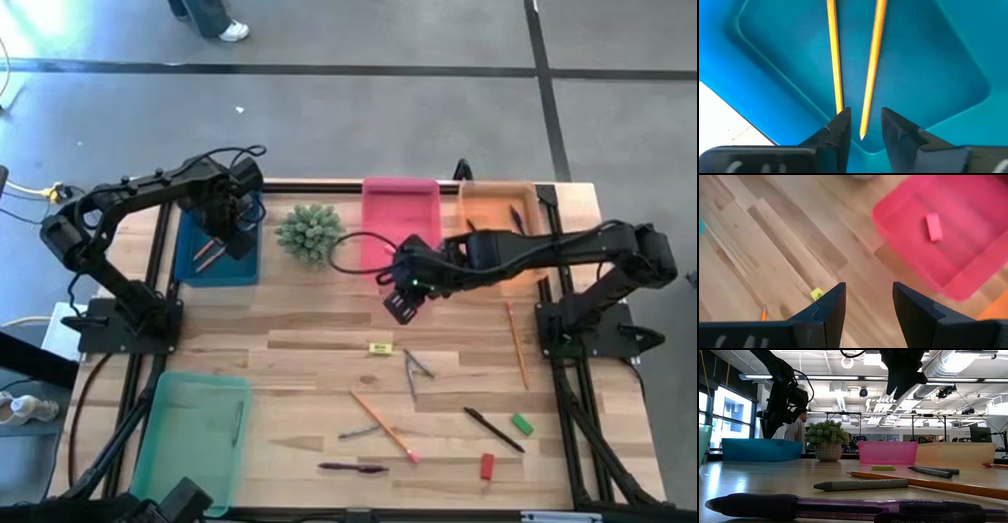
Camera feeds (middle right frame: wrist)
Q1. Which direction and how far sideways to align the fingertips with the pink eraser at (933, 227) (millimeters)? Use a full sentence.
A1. The side offset from the fingertips to the pink eraser at (933, 227) works out to 133 millimeters right.

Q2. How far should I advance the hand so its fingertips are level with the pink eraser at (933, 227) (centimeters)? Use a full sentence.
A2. Counting only the direction the gripper points, the pink eraser at (933, 227) is ahead of the jaw tips by 19.7 centimeters.

